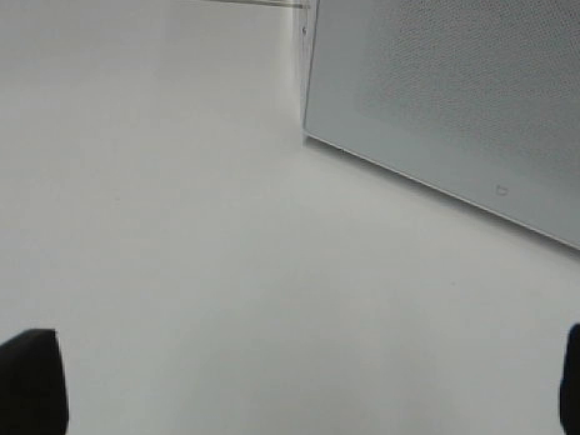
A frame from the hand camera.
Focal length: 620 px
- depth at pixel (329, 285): 43.0 centimetres.
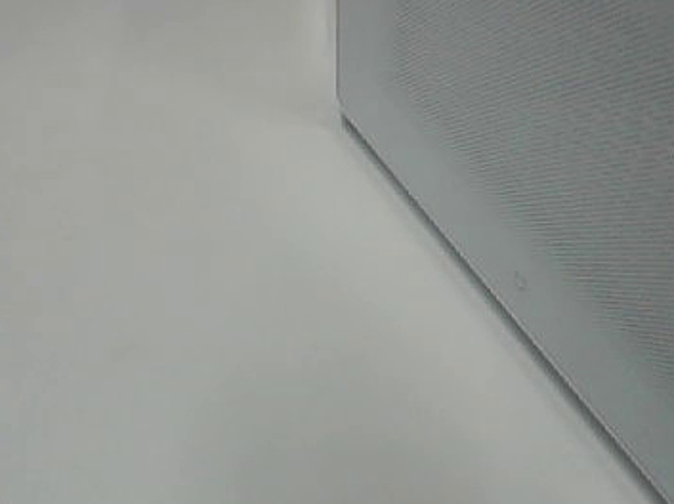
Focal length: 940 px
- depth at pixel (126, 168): 52.4 centimetres.
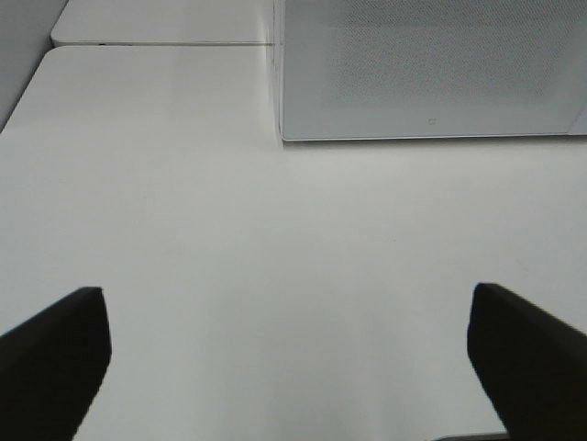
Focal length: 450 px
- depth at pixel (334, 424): 33.7 centimetres.
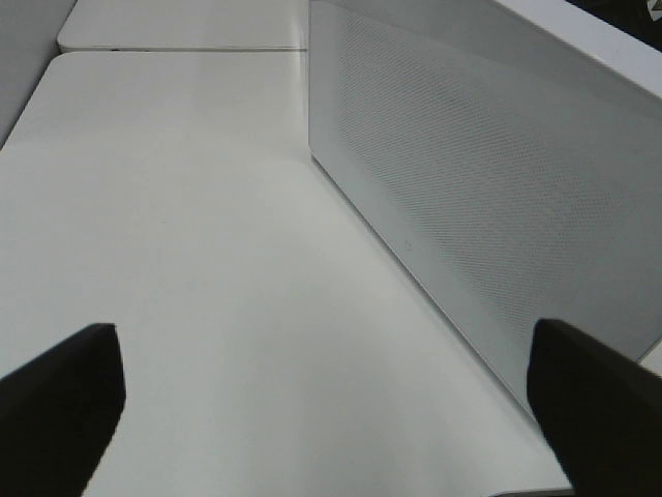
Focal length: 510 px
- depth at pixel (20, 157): 54.6 centimetres.
